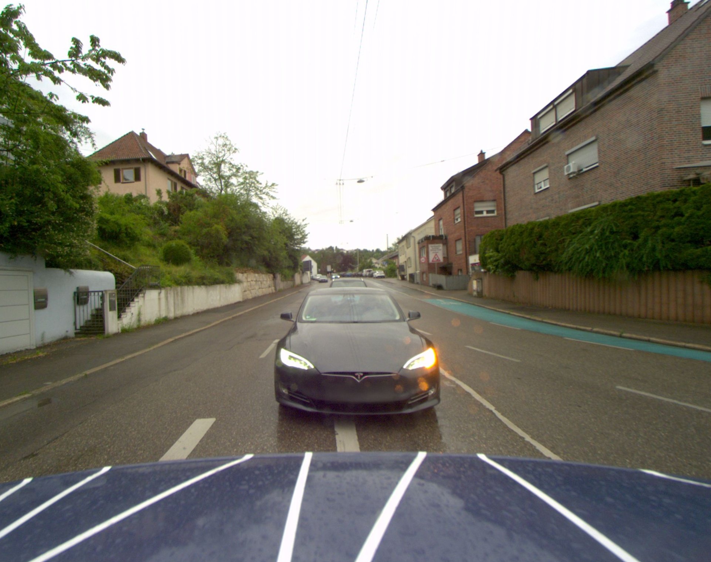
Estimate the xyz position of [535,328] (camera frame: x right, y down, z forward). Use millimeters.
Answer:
(5749, 1567, 11993)

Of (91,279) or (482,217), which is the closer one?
(91,279)

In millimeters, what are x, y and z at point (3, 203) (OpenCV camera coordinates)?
(-8318, -1831, 6840)

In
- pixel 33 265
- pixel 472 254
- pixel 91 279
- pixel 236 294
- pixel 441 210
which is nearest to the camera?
pixel 33 265

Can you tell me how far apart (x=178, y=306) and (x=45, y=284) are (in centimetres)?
567

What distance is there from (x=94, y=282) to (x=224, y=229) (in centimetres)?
1092

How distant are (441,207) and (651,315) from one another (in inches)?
1042

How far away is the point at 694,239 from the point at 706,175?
3670 millimetres

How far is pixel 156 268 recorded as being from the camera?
45.3 ft

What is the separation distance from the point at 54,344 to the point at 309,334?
9.42m

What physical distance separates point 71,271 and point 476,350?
1226cm

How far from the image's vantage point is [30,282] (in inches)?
317

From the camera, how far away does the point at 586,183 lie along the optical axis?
1710 cm

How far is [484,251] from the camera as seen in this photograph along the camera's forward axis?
65.7ft

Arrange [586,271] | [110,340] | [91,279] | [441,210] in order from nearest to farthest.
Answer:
[110,340] < [91,279] < [586,271] < [441,210]

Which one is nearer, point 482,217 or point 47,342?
point 47,342

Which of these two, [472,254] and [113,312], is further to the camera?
[472,254]

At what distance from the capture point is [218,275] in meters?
18.5

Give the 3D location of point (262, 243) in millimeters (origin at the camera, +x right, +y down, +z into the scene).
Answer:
(-10475, -4139, 35790)

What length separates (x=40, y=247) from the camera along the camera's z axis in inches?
300

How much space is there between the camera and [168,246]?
1701cm

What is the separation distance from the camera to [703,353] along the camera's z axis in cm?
842

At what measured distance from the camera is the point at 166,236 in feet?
67.8
